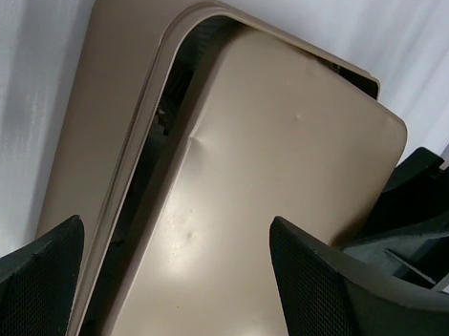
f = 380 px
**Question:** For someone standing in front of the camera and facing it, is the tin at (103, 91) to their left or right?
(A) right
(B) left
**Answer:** A

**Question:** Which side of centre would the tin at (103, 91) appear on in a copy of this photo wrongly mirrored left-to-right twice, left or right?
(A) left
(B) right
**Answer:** A

